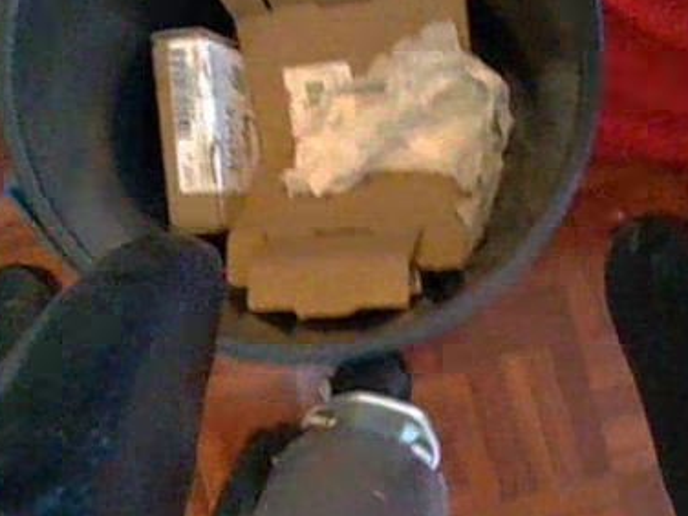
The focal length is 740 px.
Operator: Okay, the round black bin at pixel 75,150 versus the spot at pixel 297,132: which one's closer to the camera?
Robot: The round black bin at pixel 75,150 is closer.
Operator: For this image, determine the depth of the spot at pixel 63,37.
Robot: The depth is 41.1 cm.
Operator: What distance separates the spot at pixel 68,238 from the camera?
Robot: Close to 36.7 cm.
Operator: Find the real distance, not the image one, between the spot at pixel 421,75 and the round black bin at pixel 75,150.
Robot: roughly 20.0 cm
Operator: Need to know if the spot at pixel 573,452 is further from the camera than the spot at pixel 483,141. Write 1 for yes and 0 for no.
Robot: 1
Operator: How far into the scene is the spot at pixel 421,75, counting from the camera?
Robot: 45.0 cm, roughly.
